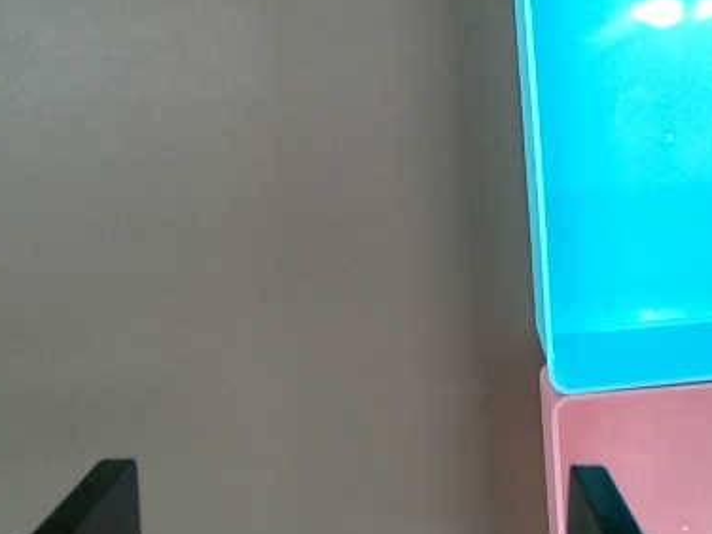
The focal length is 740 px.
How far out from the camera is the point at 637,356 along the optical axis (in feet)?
1.756

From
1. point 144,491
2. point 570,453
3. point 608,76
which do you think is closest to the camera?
point 608,76

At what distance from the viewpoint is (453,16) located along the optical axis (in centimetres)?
54.2

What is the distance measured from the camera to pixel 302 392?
0.609 m

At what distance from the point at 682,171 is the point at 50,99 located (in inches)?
19.61

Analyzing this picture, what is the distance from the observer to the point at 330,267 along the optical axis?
587 mm

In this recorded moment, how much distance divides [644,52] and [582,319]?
0.216 metres

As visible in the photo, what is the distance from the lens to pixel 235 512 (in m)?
0.633

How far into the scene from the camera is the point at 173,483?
0.631 m

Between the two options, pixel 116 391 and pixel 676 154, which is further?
pixel 116 391

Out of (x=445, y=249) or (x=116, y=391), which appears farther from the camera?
(x=116, y=391)

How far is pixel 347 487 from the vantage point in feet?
2.040

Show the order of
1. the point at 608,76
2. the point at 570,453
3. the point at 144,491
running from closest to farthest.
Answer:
the point at 608,76 < the point at 570,453 < the point at 144,491

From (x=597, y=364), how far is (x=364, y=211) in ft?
0.689

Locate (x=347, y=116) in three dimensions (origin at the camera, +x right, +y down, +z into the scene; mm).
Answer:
(-6, -117, 563)

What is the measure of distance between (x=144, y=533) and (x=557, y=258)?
412mm

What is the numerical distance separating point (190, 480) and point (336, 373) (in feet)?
0.501

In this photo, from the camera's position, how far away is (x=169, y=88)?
0.569 meters

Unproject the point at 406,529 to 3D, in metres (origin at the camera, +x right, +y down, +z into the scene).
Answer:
(0.043, 0.218, 0.625)

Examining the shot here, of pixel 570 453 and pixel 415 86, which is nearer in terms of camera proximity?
pixel 415 86

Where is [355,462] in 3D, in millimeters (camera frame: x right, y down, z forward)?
(0, 160, 617)

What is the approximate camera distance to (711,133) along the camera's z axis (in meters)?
0.548
